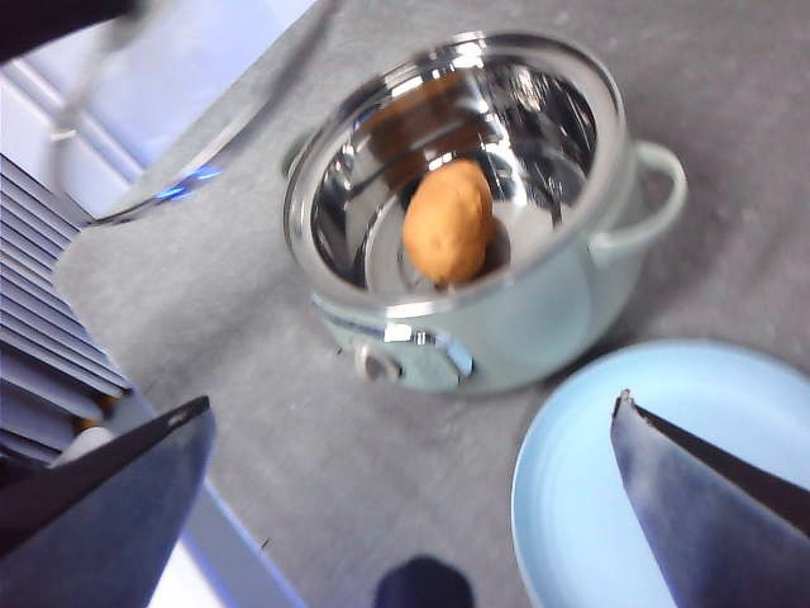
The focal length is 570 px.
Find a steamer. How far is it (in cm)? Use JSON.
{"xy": [506, 318], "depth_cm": 32.9}
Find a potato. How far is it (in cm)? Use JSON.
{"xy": [446, 222], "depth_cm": 39.2}
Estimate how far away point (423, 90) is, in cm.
44.1
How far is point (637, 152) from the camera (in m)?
0.335
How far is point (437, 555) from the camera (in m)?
0.382
